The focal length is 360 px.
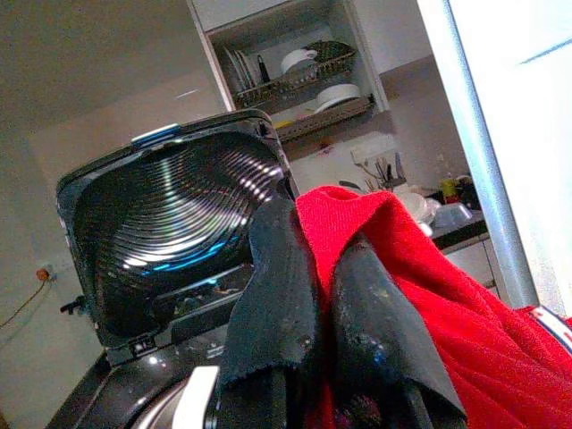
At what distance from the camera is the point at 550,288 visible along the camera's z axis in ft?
0.90

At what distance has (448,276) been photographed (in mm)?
99

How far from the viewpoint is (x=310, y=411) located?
59mm

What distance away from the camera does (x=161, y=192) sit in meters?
0.75

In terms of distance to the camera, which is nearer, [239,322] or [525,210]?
[239,322]

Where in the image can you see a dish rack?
(296, 76)

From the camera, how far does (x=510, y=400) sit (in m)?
0.08

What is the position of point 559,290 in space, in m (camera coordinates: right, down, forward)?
(0.210, 0.061, 0.270)

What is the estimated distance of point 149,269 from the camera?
28.98 inches

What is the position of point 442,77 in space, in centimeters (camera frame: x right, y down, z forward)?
(13.3, -11.2, 29.8)

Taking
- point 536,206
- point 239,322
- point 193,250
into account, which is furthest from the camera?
point 193,250

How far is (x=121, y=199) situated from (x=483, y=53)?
688 mm

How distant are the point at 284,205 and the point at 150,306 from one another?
2.457ft

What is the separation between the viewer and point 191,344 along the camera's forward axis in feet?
2.59

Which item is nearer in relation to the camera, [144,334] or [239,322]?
[239,322]

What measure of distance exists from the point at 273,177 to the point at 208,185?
142mm

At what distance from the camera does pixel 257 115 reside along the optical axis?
0.81m

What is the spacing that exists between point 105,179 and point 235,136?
28.5 cm
